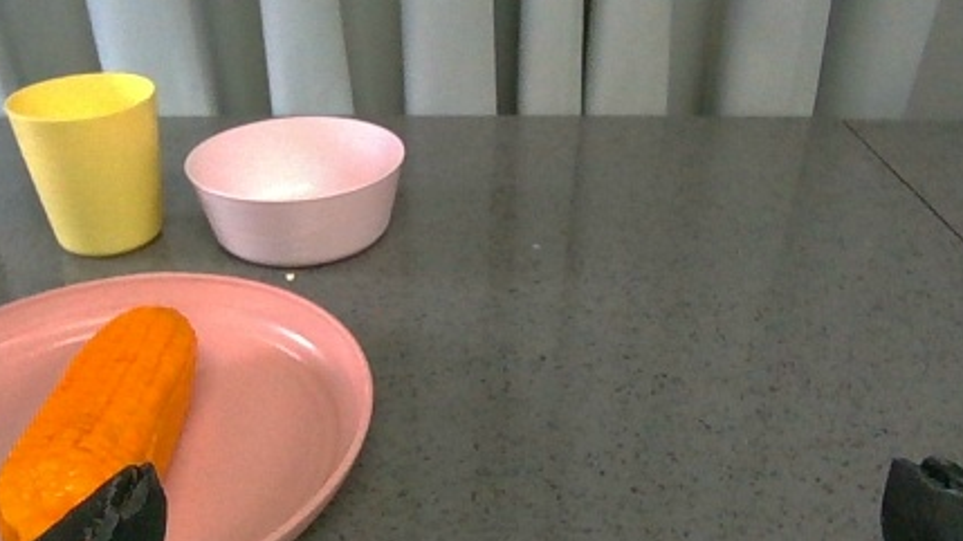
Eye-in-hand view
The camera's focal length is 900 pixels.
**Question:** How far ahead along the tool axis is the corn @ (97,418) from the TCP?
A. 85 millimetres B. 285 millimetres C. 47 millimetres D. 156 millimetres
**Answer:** D

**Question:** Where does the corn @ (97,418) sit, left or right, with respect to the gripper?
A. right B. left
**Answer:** B

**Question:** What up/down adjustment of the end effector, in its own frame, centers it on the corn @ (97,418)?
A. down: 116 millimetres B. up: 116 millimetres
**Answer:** A

